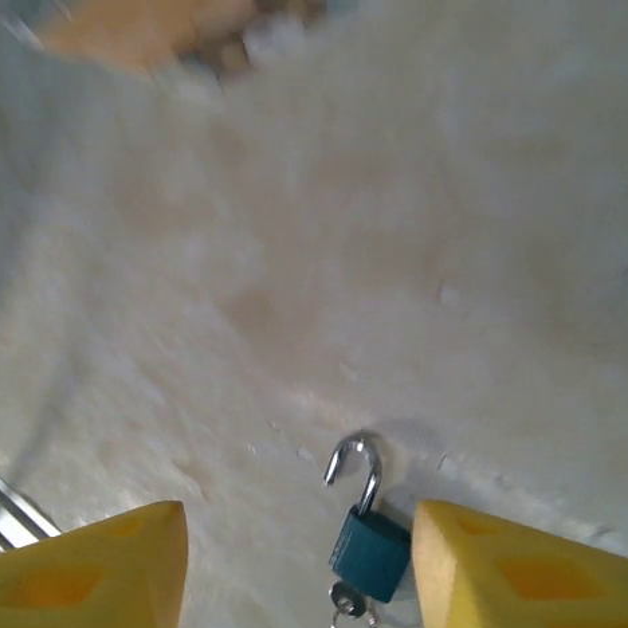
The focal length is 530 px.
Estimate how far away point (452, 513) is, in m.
0.083
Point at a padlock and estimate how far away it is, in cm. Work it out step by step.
Pixel: (369, 557)
Opposite edges: (363, 432), (372, 597)
Apparent size = √((372 − 363)² + (597 − 432)²) = 165 px
Actual size ≈ 5.5 cm
Depth = focal length × actual size ÷ apparent size = 530 × 5.5 ÷ 165 = 17.7 cm
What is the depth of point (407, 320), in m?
0.172
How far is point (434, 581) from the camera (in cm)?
8.2
